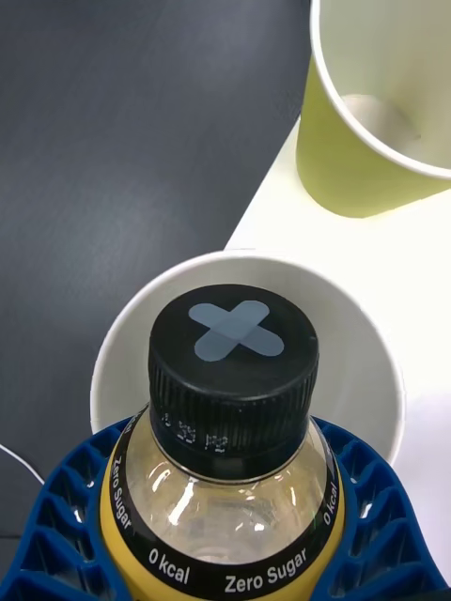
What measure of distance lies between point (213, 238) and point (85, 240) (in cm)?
43.5

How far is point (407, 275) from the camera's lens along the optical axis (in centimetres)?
46.3

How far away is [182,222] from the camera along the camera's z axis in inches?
49.10

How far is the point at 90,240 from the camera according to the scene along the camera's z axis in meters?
1.25

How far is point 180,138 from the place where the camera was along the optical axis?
125.8cm

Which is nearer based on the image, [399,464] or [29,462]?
[399,464]

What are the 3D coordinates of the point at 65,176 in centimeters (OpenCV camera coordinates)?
(-54.6, -43.6, 126.5)

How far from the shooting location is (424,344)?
462mm

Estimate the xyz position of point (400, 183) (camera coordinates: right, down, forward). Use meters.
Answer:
(0.131, -0.088, 0.272)

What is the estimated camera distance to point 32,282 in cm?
125.7

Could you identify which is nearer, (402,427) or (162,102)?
(402,427)

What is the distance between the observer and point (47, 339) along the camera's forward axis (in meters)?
1.25

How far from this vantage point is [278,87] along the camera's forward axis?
4.108ft

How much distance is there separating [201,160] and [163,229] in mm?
272

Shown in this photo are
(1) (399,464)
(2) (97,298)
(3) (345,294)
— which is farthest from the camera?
(2) (97,298)

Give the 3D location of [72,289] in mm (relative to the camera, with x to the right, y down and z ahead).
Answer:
(-512, -44, 1250)

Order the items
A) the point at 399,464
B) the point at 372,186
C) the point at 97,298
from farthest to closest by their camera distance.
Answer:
the point at 97,298, the point at 399,464, the point at 372,186

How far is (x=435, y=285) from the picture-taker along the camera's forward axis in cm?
46.2

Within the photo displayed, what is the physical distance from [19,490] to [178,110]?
140.5 centimetres

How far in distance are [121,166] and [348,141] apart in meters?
1.15

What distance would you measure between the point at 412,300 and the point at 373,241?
8.9 centimetres

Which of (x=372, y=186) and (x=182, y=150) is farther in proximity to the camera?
(x=182, y=150)

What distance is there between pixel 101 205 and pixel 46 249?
240 mm
